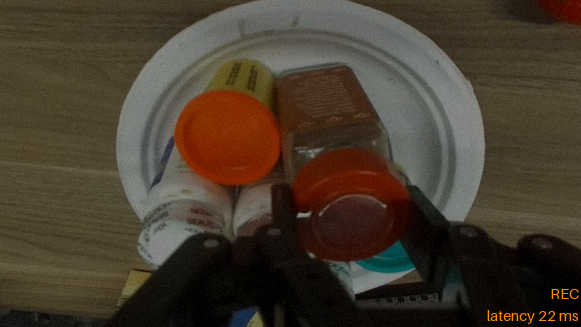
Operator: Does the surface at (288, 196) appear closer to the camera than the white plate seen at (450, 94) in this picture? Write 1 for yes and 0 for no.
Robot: 1
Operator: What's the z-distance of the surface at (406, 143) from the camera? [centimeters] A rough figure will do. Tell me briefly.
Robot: 26cm.
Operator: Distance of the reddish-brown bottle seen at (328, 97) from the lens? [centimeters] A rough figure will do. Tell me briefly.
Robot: Somewhere near 19cm.
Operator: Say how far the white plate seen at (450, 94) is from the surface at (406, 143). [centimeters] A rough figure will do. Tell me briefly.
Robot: ~5cm
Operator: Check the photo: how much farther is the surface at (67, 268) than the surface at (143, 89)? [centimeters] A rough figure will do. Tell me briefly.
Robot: Around 12cm deeper.
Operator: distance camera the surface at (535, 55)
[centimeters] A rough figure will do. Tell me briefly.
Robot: Roughly 23cm.
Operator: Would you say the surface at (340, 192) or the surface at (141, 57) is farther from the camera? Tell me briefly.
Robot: It would be the surface at (141, 57).
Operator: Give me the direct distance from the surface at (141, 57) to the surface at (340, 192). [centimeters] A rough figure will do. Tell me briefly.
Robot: Estimated: 15cm.
